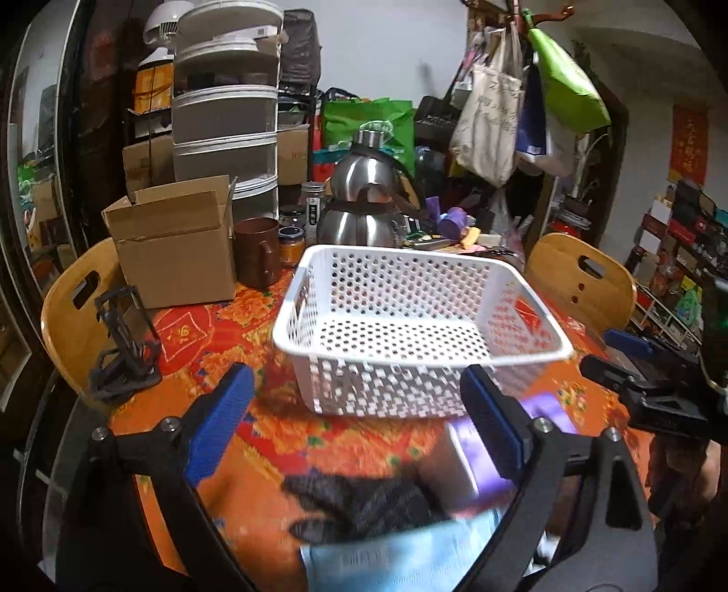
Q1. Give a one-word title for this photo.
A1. Clutter

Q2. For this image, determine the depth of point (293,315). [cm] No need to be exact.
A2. 27

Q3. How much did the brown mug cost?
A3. The photo can't tell us what the mug cost.

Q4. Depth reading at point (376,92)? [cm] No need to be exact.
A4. 117

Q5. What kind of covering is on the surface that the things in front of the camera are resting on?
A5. An orange and red floral tablecloth

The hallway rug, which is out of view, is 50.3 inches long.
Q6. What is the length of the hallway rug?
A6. The hallway rug is 50.3 inches long.

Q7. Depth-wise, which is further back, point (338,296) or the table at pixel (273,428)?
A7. point (338,296)

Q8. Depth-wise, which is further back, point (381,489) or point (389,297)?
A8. point (389,297)

